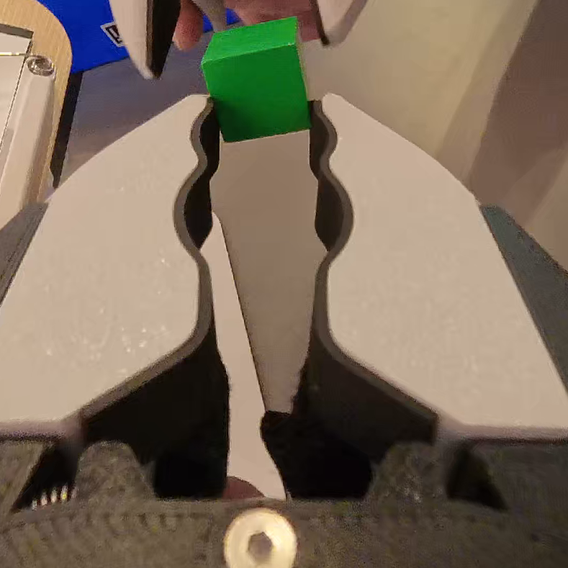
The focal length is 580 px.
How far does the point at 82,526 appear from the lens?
0.056 metres

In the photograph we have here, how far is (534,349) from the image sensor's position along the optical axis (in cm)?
7.5

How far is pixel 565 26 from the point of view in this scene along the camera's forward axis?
367 mm

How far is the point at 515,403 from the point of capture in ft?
0.230

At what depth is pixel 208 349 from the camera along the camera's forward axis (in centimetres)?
7.8

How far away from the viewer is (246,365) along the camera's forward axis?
357 millimetres

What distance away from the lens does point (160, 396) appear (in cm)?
7.3

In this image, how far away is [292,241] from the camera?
38.0cm

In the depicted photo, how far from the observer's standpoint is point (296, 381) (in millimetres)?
346
